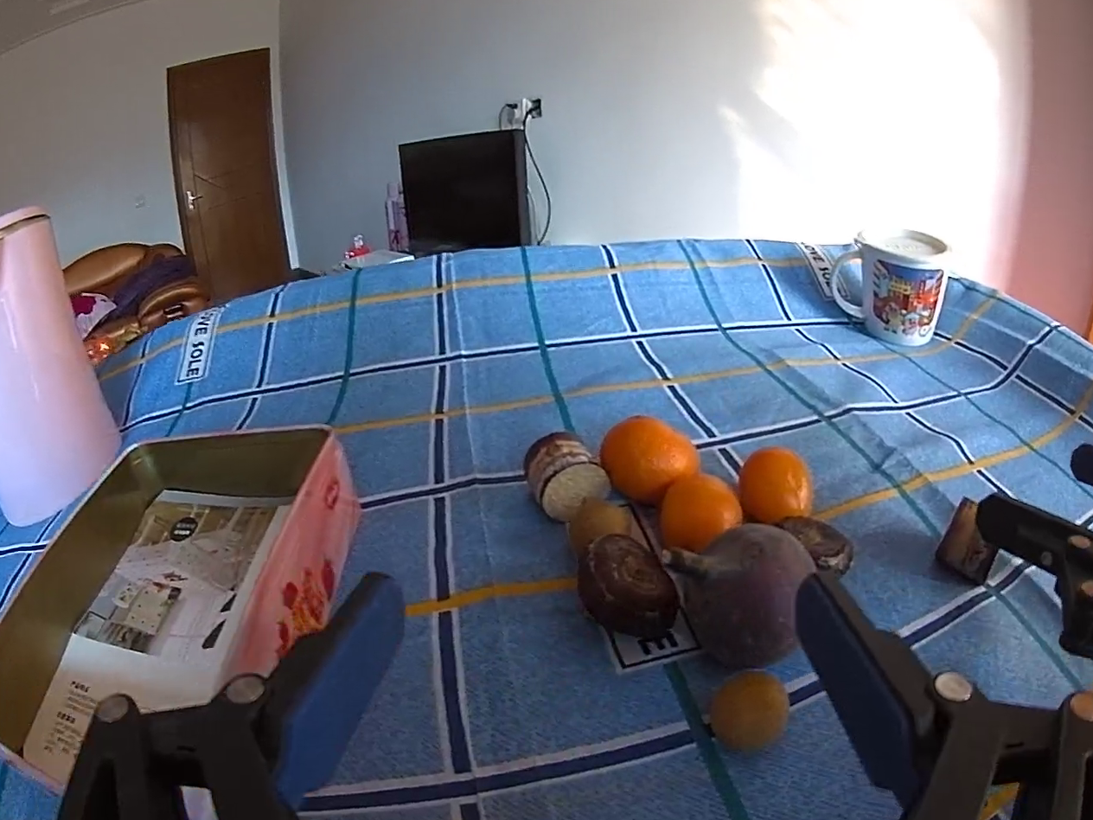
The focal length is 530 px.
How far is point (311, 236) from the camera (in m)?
3.363
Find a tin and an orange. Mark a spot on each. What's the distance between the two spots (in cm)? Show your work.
Tin: pixel (156, 560), depth ≈ 20.2 cm
Orange: pixel (648, 458), depth ≈ 23.5 cm
Offset in the image plane ≈ 26.4 cm
Depth offset = 23.5 − 20.2 = 3.3 cm
Total distance = √(offset in the image plane² + depth offset²) = √(26.4² + 3.3²) = 26.6 cm
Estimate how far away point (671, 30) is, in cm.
110.2
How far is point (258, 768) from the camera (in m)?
0.049
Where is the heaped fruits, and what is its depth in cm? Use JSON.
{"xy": [681, 524], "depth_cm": 20.9}
